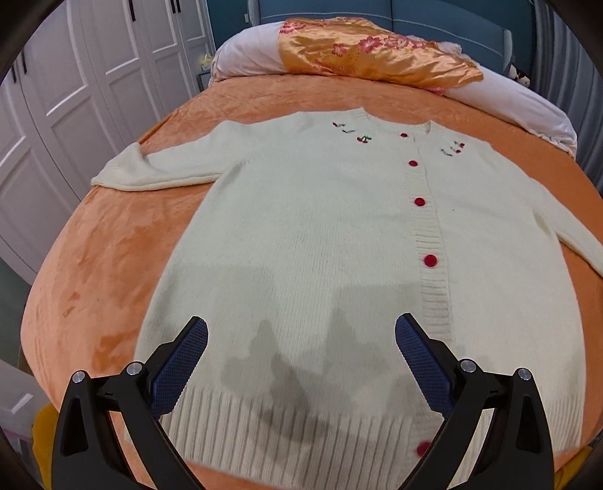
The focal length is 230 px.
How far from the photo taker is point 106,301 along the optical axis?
199 millimetres

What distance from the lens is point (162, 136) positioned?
45.1 cm

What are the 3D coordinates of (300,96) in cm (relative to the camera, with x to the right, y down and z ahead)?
(-0.8, -41.9, 52.6)

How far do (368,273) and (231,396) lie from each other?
0.148 m

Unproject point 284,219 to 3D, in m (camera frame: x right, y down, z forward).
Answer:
(-0.019, -0.034, 0.236)

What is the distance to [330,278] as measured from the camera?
0.194 metres

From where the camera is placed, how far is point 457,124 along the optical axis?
0.422 metres

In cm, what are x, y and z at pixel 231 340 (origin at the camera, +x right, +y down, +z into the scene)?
(-5.6, 6.7, 16.6)

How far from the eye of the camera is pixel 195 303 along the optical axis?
0.185 meters

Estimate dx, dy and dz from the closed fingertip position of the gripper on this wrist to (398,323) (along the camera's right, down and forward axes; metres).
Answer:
(0.048, 0.001, -0.024)

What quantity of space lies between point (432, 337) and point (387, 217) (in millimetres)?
129

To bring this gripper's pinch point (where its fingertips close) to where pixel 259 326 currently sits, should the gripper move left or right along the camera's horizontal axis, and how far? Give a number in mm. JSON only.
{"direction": "left", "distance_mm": 34}

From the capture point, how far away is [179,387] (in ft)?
0.241

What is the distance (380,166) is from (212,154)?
257 millimetres

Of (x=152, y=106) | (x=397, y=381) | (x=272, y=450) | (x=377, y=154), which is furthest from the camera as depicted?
(x=152, y=106)

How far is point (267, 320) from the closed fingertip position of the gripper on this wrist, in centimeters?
5.6

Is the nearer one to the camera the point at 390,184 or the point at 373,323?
the point at 373,323

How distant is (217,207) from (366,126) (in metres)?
0.298

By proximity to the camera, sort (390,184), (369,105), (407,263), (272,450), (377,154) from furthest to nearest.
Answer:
1. (369,105)
2. (377,154)
3. (390,184)
4. (407,263)
5. (272,450)

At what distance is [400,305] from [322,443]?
12.1 cm

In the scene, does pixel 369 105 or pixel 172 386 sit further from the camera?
pixel 369 105

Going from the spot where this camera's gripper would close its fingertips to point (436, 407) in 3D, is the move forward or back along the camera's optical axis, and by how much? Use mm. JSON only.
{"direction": "back", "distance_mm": 70}

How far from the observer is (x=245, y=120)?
0.444m

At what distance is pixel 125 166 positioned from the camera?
0.351 metres

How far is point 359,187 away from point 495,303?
0.645 feet

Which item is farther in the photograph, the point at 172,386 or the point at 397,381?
the point at 397,381

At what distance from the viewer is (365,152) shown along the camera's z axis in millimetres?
309
